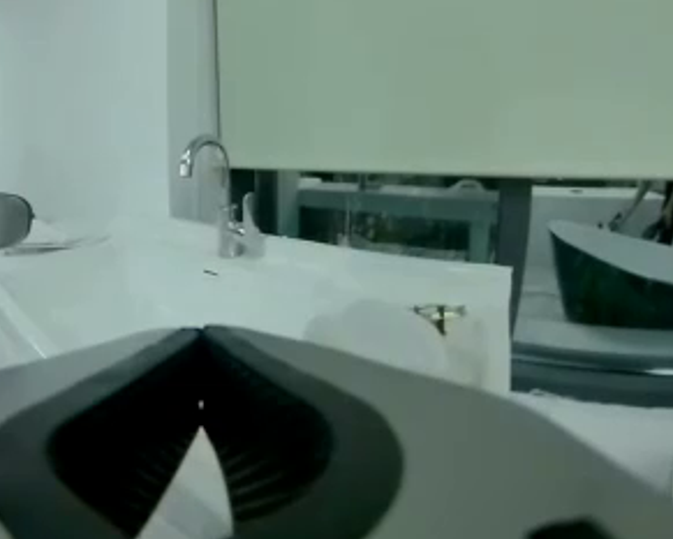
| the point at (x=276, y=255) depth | 0.724 metres |
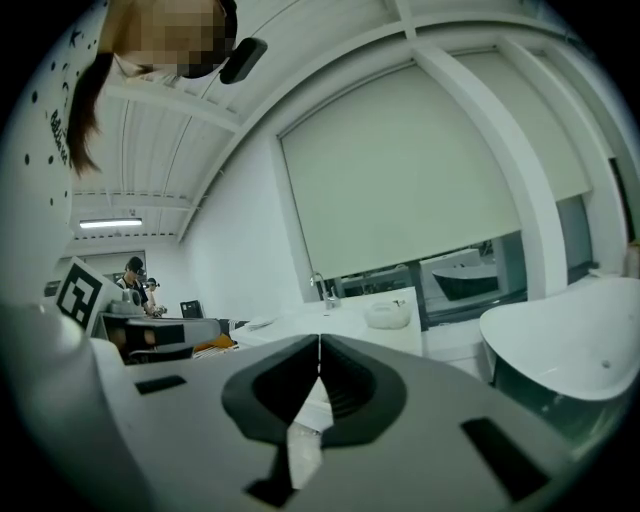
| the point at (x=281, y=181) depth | 1.249 metres |
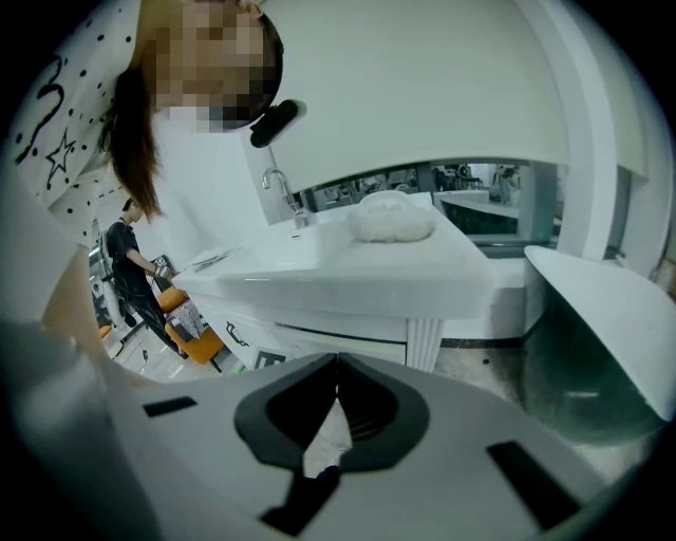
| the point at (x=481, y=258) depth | 0.125 metres |
